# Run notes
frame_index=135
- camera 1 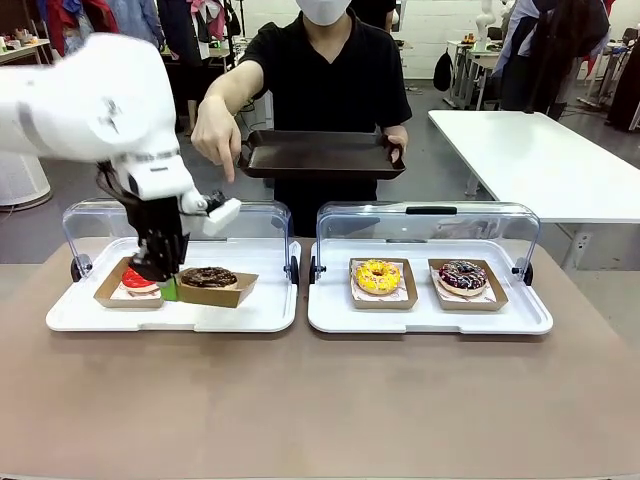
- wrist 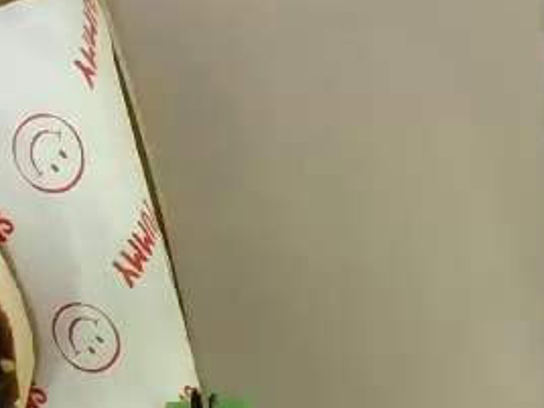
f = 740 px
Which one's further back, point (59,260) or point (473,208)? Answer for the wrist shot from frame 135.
Point (473,208).
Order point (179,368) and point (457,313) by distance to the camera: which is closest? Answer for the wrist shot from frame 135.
Point (179,368).
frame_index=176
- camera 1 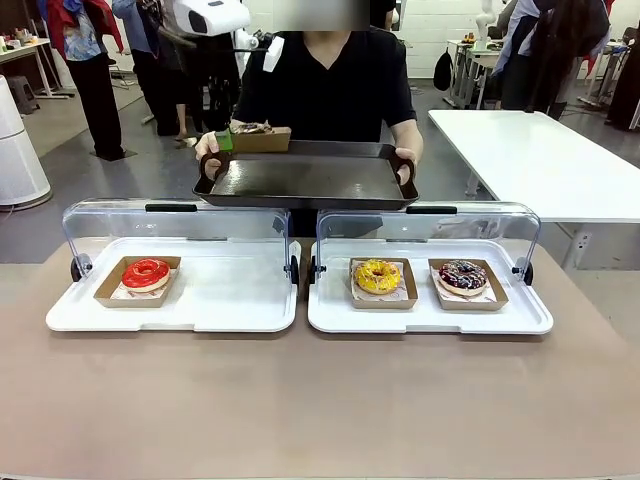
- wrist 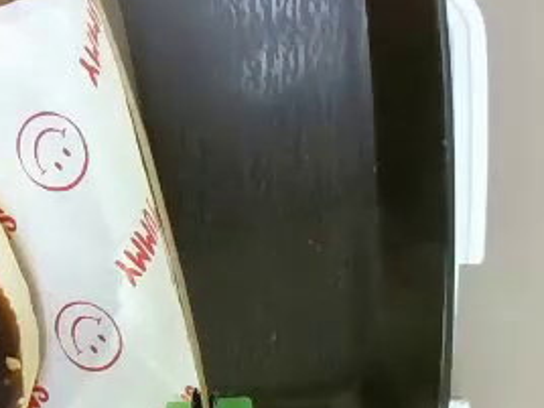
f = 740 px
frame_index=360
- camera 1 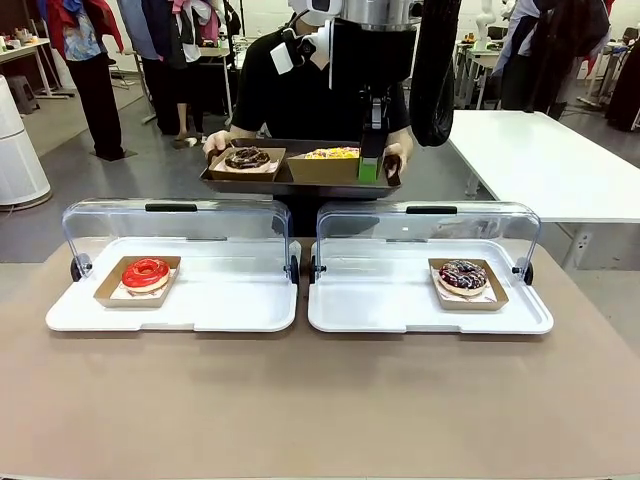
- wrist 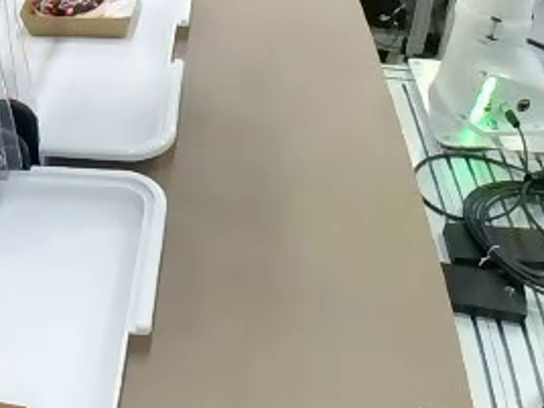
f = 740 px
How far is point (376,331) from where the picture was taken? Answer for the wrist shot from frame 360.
Approximately 57.6 cm.
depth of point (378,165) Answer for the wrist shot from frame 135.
Approximately 30.8 cm.
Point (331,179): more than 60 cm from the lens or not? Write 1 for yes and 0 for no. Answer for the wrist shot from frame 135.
0
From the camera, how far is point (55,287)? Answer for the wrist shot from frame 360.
Approximately 55.8 cm.
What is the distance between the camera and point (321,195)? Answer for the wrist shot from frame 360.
Approximately 69.3 cm.
